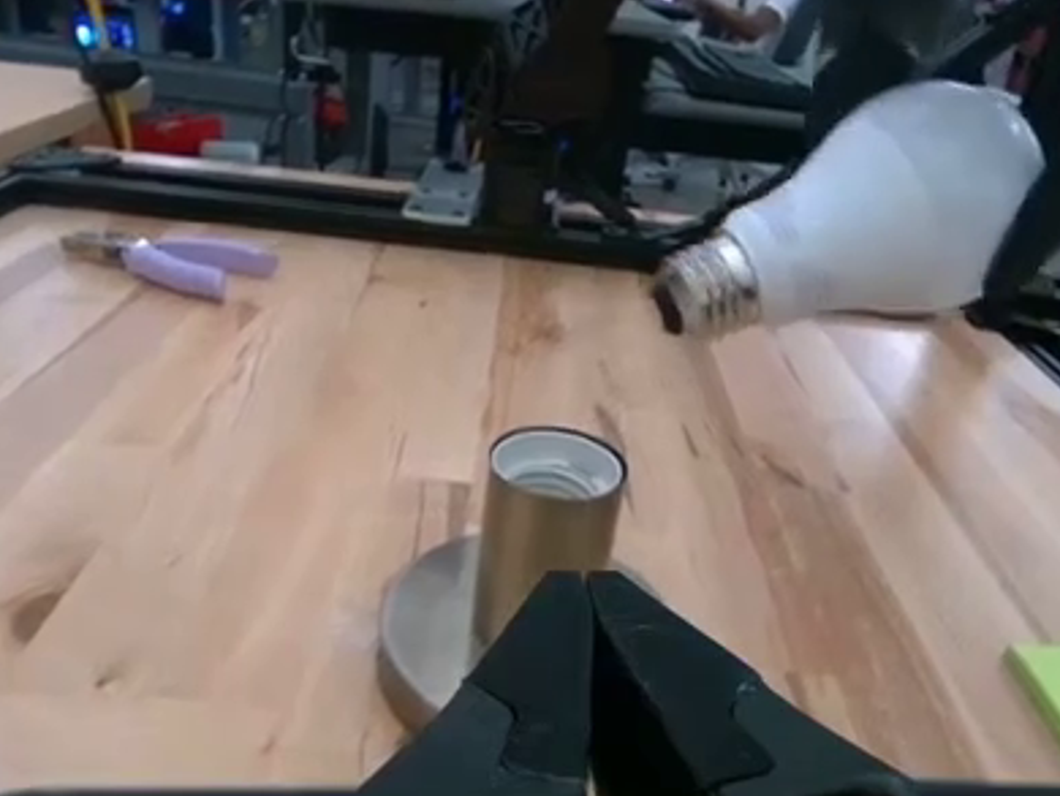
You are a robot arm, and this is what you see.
What's the actual width across the bulb? Tell me briefly. Maybe 0.047 meters.
How long is the bulb from one end to the other? Tell me briefly. Probably 0.078 meters.
